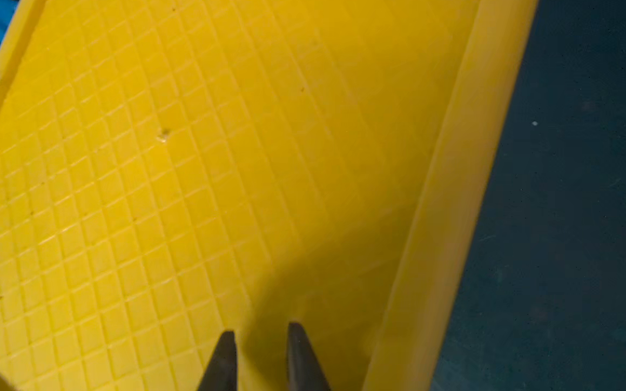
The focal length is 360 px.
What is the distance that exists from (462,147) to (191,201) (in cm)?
8.4

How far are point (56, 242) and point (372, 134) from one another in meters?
0.12

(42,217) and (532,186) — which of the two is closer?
(42,217)

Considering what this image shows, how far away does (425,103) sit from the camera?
0.11 m

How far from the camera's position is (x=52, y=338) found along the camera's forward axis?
0.411 ft

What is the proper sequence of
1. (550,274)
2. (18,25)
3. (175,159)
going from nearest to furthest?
(175,159), (18,25), (550,274)

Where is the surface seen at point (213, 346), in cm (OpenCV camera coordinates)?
(-3.2, 4.4, 11.5)

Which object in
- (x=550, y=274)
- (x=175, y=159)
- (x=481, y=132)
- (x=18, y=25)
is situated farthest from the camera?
(x=550, y=274)

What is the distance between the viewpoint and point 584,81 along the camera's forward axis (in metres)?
0.31

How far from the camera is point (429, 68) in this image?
11.2 cm

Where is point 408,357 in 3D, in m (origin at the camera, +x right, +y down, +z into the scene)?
(0.022, 0.037, 0.100)

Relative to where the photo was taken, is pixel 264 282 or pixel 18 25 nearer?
pixel 264 282

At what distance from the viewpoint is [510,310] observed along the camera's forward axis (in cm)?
29.7

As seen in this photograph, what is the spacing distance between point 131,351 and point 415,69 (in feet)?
0.41

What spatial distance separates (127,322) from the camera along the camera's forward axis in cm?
12.0

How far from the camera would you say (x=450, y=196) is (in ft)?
0.33

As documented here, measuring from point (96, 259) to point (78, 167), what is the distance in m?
0.04

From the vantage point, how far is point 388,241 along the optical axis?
11.0 cm

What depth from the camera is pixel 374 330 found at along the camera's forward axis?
4.28 inches

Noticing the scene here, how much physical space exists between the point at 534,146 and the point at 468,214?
24.4 centimetres

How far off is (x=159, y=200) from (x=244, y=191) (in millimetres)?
33

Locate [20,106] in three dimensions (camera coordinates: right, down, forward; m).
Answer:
(-0.135, -0.038, 0.145)
